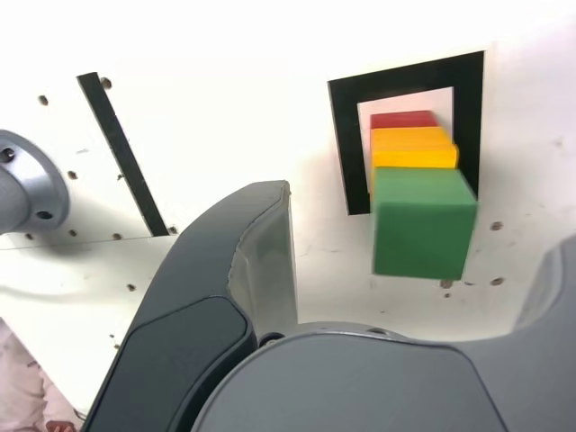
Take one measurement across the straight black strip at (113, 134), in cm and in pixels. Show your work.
Actual size ≈ 14.8 cm
Opposite edges: (86, 74), (159, 235)
Size in pixels = sqrt((159 - 86)^2 + (235 - 74)^2) = 177 px
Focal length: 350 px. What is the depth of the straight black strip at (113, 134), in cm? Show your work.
Distance from the camera = focal length * actual size / size in pixels = 350 * 14.8 / 177 = 29.3 cm
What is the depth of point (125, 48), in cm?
25.4
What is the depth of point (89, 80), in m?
0.271
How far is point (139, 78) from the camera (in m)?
0.263
